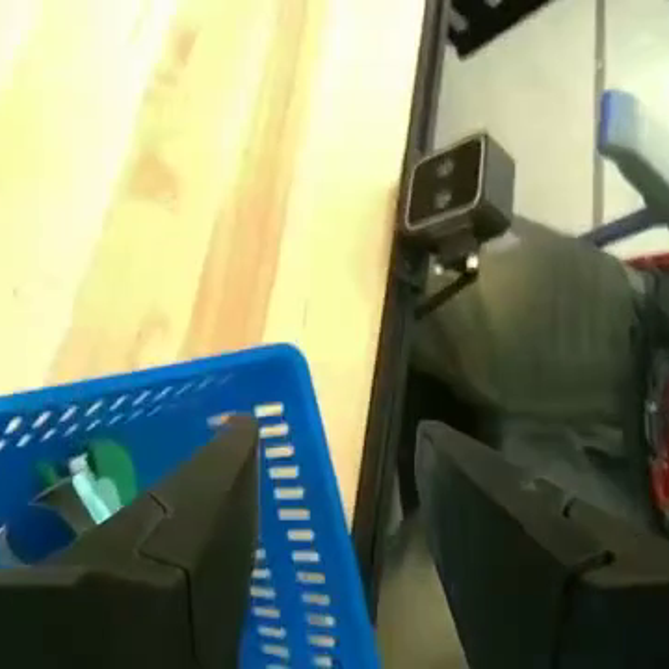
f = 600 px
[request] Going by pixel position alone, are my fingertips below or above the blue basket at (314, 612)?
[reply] In the camera image, the fingertips are above the blue basket at (314, 612).
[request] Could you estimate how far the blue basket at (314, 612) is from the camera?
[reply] 7 inches, roughly.
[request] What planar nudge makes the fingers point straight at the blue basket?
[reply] 0 inches left and 4 inches down, roughly.
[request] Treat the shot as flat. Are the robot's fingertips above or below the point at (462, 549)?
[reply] In the shot, the robot's fingertips are above the point at (462, 549).
